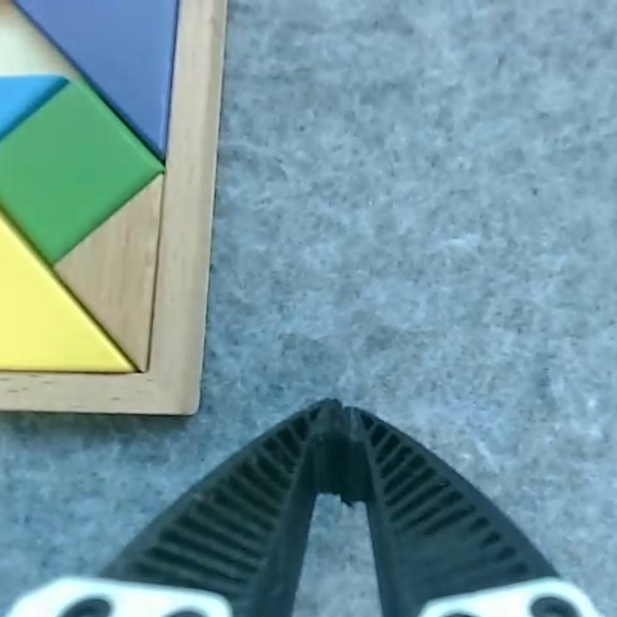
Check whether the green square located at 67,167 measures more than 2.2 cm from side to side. yes
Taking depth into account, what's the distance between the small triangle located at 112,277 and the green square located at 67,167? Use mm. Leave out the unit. 30
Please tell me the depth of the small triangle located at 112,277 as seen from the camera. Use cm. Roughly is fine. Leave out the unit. 14
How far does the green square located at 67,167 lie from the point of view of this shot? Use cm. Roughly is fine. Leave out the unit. 14
